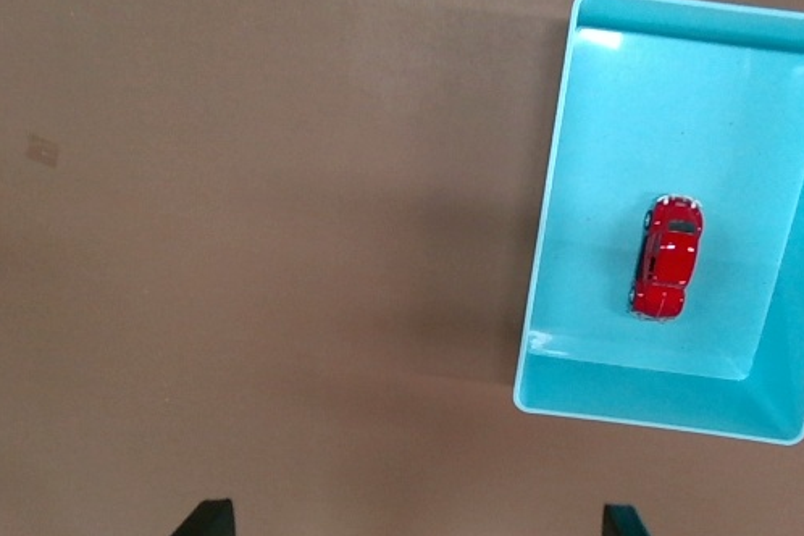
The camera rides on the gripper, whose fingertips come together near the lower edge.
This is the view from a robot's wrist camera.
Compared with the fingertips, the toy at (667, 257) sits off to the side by 18 cm right.
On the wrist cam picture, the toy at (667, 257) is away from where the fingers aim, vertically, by 5 cm up.
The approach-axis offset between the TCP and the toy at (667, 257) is 37 cm.
